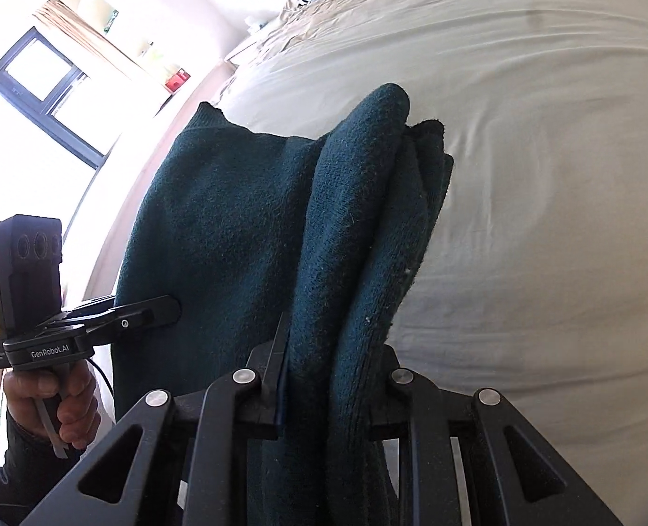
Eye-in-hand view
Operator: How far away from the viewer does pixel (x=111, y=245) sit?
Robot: 1.143 m.
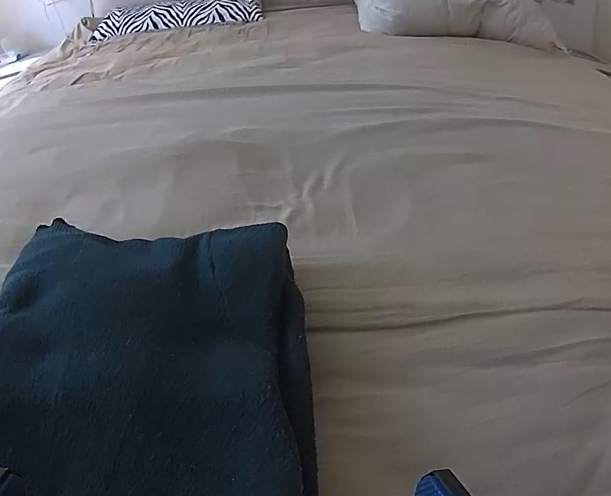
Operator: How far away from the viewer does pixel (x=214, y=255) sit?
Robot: 0.288 m.
